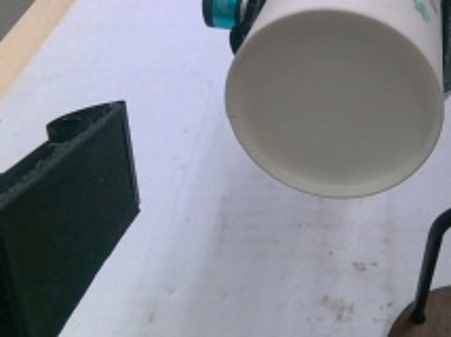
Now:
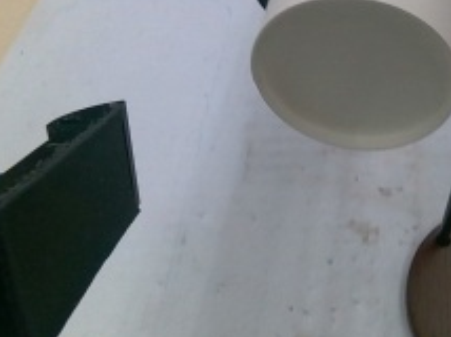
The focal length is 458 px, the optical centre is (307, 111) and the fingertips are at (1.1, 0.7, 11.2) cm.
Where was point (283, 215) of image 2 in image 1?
[255, 291]
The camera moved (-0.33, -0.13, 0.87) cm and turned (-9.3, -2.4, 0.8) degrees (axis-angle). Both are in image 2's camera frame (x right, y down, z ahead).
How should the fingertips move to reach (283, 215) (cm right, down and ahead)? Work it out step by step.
Same point in image 1: (255, 291)
Lens distortion: small
With the camera's turn undone = (255, 291) rotated by (9.3, 2.4, -0.8) degrees = (278, 210)
Disparity in x = 278 - 283 = -5 px, too small to triangulate
Depth ≈ 30.2 cm
Right of the camera = (x - centre x) * depth / focal length = (283 - 307) * 30.2 / 458 = -1.6 cm
Down from the camera = (y - centre y) * depth / focal length = (215 - 111) * 30.2 / 458 = 6.9 cm
Offset = (right, down, depth) - fingertips = (-1.6, 6.9, 30.2) - (1.1, 0.7, 11.2) = (-2.7, 6.2, 19.0) cm
Would closing now pinch that exact spot? no
